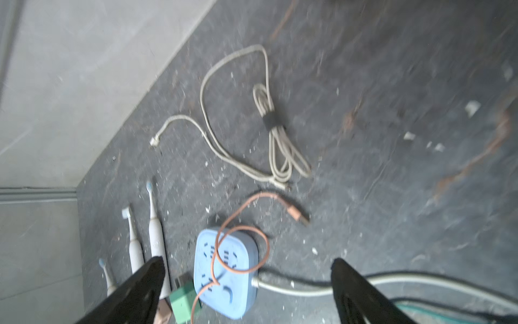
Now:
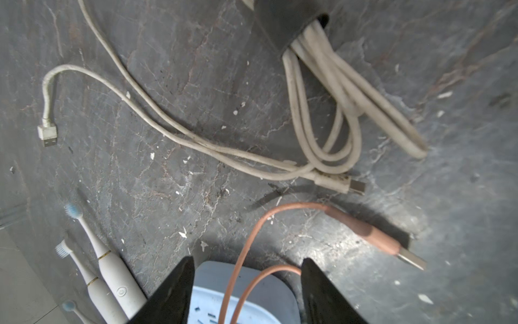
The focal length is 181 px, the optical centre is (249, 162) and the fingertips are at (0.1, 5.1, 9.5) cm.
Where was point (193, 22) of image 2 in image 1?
[242, 114]
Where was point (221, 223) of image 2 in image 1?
[230, 204]
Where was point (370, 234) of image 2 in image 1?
[290, 207]
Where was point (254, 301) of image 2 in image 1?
[236, 238]
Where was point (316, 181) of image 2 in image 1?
[274, 183]
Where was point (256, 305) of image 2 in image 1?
[236, 238]
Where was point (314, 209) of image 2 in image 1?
[274, 199]
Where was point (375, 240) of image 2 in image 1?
[291, 210]
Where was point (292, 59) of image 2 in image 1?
[271, 136]
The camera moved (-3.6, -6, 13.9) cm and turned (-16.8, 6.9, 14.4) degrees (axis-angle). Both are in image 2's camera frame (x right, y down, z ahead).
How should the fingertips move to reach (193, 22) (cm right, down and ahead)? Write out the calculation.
Match in image 1: (242, 114)
Lens distortion: small
With the camera's turn undone = (242, 114) rotated by (16.8, -6.9, -14.4) degrees = (197, 56)
Shift in y = 56 - 22 = 34 px
Pixels from centre = 56 - 162 = -106 px
Depth = (focal length * move down - pixels from centre * move ahead) / shift = (181 * (-6) - (-106) * 13.9) / 34 = (-1086 - (-1473.4)) / 34 = 387.4 / 34 = 11.4 cm
Right of the camera ~ -3.6 cm
Down from the camera ~ -8.2 cm
From the fingertips = (right, down, depth) - fingertips = (-3.6, -8.2, 11.4) - (0.1, 5.1, 9.5) = (-3.7, -13.3, 1.9) cm
Is that point where the fingertips would close? no
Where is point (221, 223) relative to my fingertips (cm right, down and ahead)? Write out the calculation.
Match in image 1: (230, 204)
Lens distortion: small
With the camera's turn undone = (230, 204) rotated by (16.8, -6.9, -14.4) degrees = (213, 157)
Shift in y = 157 - 223 = -66 px
Pixels from centre = 157 - 162 = -5 px
Depth = (focal length * move down - pixels from centre * move ahead) / shift = (181 * (-6) - (-5) * 13.9) / (-66) = (-1086 - (-69.5)) / (-66) = -1016.5 / (-66) = 15.4 cm
Right of the camera ~ -2.4 cm
Down from the camera ~ 4.9 cm
From the fingertips = (right, down, depth) - fingertips = (-2.4, 4.9, 15.4) - (0.1, 5.1, 9.5) = (-2.5, -0.2, 5.9) cm
Is that point where the fingertips would close? no
